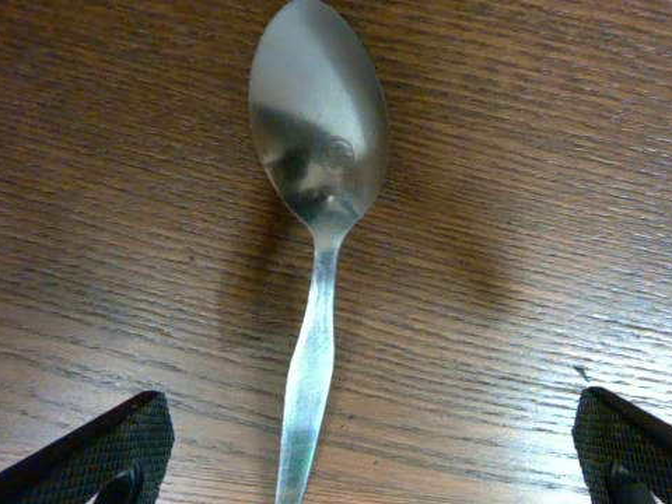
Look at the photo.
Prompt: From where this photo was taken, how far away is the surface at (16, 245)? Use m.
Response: about 0.108 metres

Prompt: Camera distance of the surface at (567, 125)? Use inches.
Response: about 3.6 inches

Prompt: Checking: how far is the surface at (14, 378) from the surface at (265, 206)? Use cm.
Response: about 8.0 centimetres

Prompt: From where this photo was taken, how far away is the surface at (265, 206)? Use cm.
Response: about 10.2 centimetres

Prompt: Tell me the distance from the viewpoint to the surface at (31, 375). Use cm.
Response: about 12.0 centimetres

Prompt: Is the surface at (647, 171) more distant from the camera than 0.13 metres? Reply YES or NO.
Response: NO

